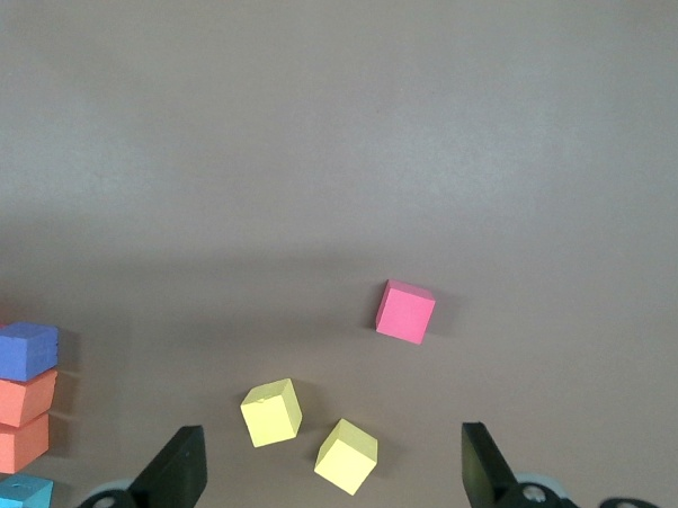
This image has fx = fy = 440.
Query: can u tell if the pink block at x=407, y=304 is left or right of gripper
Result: right
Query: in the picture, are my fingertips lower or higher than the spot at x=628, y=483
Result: higher
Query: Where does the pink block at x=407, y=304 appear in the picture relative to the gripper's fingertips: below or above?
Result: above
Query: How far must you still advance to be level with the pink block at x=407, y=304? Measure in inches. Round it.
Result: 15 in
